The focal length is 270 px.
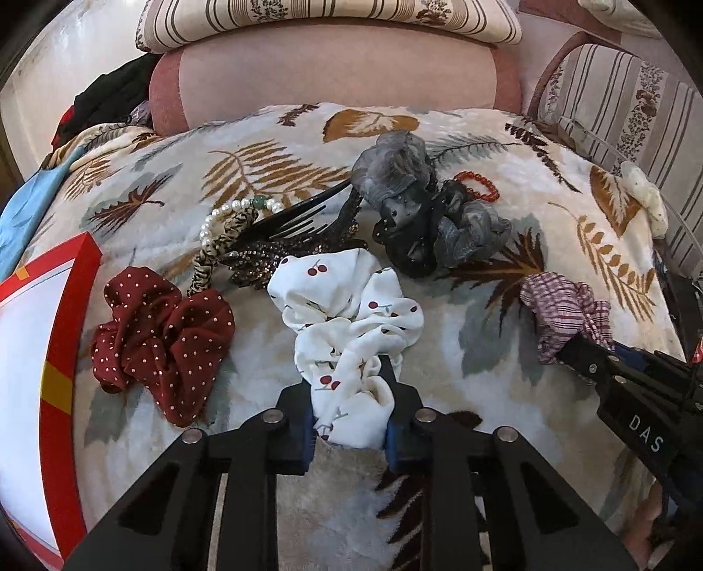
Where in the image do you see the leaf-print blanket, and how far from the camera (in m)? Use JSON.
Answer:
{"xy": [462, 359], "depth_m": 0.132}

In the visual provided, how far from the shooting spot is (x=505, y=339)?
0.461ft

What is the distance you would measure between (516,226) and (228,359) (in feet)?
0.796

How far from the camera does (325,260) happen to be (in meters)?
0.117

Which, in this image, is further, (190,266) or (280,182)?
(280,182)

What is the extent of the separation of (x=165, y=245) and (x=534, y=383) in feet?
0.889

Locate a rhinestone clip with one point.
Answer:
(273, 259)

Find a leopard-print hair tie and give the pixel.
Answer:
(219, 246)

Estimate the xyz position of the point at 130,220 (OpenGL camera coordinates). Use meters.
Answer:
(-0.215, 0.073, -0.193)

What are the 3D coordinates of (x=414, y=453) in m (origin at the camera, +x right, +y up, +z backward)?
(0.018, -0.044, -0.064)

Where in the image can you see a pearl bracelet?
(235, 207)

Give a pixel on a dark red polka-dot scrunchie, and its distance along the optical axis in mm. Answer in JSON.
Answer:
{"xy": [163, 338], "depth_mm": 108}

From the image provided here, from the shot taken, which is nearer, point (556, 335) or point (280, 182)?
point (556, 335)

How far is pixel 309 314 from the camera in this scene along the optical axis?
0.109m

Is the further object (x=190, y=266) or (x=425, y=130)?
(x=425, y=130)

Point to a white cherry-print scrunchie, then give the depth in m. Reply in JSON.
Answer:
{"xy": [347, 316], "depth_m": 0.110}

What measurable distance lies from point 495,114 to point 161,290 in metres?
0.585

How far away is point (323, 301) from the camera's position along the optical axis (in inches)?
4.29

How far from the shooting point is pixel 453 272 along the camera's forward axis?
168 millimetres

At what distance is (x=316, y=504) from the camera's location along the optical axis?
91 mm

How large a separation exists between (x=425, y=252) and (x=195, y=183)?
229 mm

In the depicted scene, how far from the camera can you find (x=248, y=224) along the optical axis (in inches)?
5.23

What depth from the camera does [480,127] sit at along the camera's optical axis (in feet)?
1.123
